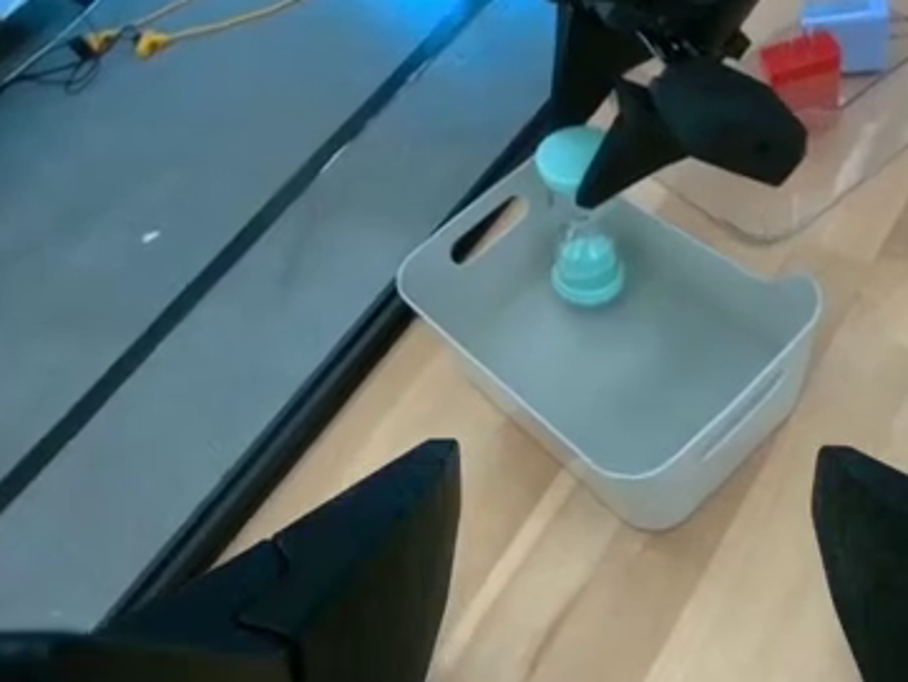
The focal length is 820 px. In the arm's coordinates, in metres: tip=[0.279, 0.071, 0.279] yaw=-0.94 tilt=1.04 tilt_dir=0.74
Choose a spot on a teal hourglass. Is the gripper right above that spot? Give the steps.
Teal hourglass: pixel (582, 230)
Where the gripper would land: below the picture
Gap right in the picture ≈ -0.040 m
Gap up in the picture ≈ 0.291 m
Picture right, in the arm's axes = (cos(yaw), sin(yaw)) = (cos(-0.94), sin(-0.94)) = (0.590, -0.808)
Picture up, in the arm's axes = (-sin(yaw), cos(yaw)) = (0.808, 0.590)
Move = gap right * picture right + gap up * picture up = -0.040 * (0.590, -0.808) + 0.291 * (0.808, 0.590) = (0.212, 0.204) m
Goal = tip + move = (0.279, 0.071) + (0.212, 0.204) = (0.491, 0.275) m
Length of the move = sqrt(0.212^2 + 0.204^2) = 0.294 m
Lined up (within 0.02 m)? 0.294 >= 0.02, so no
